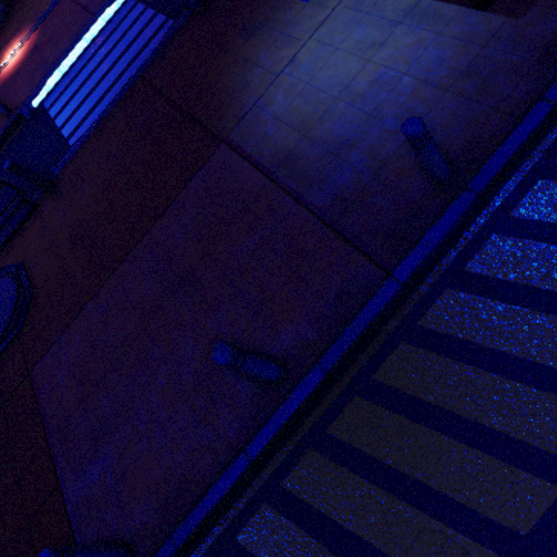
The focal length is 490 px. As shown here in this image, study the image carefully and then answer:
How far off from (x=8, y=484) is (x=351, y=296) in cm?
589

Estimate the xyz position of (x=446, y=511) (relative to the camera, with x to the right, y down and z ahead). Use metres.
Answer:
(1.45, 1.97, 4.66)

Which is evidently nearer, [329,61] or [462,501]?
[462,501]

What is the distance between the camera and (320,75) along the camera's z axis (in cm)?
704

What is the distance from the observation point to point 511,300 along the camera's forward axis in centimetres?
487

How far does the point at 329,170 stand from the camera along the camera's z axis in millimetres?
6343

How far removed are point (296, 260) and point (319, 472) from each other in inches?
91.1

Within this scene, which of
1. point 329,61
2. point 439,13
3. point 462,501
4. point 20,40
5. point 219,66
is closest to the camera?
point 462,501

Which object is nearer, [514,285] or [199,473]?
[514,285]

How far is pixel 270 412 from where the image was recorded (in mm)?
5683

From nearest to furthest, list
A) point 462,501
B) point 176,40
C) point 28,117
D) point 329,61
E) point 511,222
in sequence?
point 462,501 < point 511,222 < point 329,61 < point 176,40 < point 28,117

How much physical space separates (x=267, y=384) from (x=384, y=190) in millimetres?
2641

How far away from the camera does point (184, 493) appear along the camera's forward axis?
595 cm

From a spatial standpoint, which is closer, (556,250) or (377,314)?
(556,250)

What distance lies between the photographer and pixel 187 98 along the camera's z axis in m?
8.74

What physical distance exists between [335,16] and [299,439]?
617cm

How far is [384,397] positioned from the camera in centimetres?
525

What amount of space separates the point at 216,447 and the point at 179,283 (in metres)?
2.32

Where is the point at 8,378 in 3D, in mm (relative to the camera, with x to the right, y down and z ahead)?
(-4607, 1641, 8609)

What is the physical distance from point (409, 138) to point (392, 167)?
1.18 m

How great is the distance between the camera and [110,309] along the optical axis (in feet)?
25.5

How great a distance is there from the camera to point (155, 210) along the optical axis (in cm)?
806

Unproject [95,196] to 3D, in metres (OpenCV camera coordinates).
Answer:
(-3.53, -1.61, 9.22)
